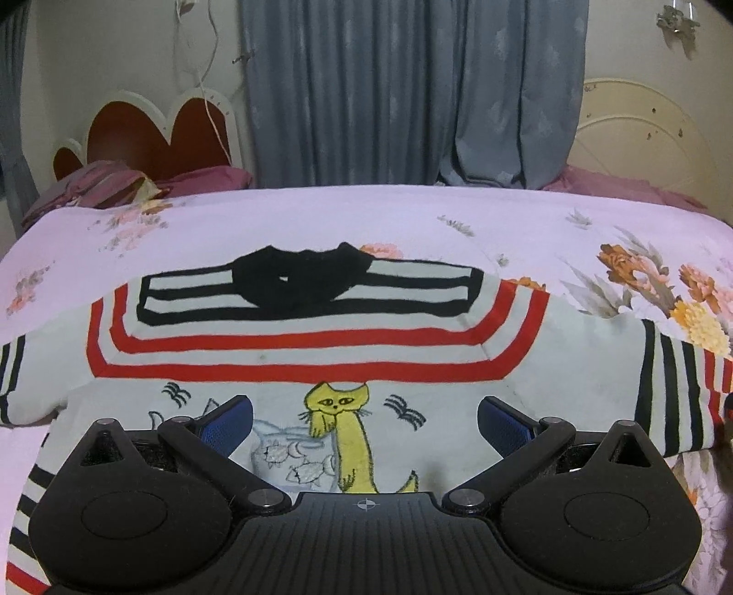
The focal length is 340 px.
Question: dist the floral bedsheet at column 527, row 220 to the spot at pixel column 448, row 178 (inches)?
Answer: around 41.7 in

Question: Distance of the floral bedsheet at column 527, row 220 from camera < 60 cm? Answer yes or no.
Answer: yes

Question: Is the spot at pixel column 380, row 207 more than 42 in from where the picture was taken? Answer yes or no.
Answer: no

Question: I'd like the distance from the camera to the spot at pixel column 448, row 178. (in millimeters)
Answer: around 1415 mm

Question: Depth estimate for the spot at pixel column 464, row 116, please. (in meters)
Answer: around 1.220 m

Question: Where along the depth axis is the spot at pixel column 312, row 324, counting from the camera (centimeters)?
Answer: around 29.6 cm

